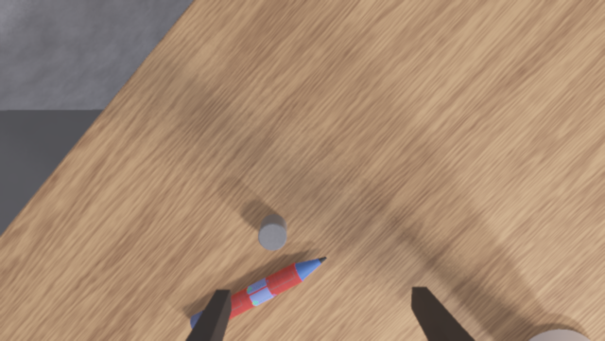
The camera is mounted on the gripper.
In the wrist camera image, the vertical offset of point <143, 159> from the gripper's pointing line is 4.1 centimeters up.
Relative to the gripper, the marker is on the left.
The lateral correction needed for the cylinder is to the left.
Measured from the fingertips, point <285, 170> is 15.3 centimeters away.
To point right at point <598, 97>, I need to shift 24.6 centimeters right and 9.2 centimeters up.
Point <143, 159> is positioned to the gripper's left.
